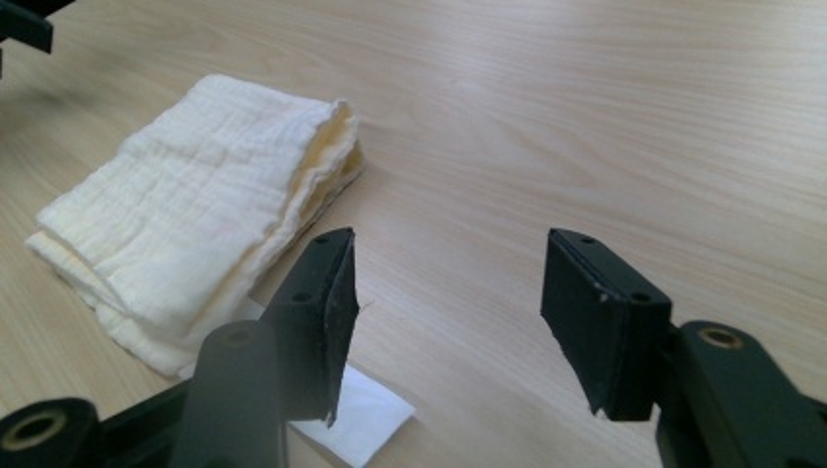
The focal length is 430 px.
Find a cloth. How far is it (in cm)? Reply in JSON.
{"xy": [194, 213], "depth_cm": 21.0}
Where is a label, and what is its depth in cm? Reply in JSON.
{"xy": [361, 414], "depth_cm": 15.3}
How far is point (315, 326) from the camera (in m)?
0.070
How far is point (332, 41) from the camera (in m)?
0.319
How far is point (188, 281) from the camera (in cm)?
18.9
